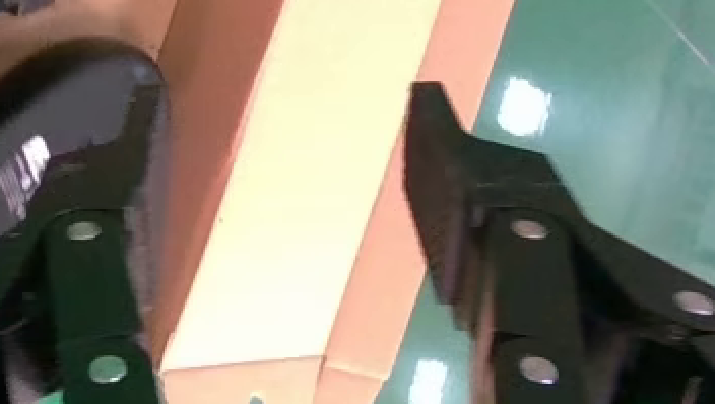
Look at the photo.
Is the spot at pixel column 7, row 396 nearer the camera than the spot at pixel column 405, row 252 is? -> Yes
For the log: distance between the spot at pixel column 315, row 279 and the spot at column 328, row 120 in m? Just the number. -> 0.081
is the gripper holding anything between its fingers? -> no, there's nothing gripped between its fingers.
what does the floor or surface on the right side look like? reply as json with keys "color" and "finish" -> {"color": "green", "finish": "shiny"}
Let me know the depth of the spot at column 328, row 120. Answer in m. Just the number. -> 0.431
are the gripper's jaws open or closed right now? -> wide open
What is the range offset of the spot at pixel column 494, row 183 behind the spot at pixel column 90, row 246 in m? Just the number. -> 0.022
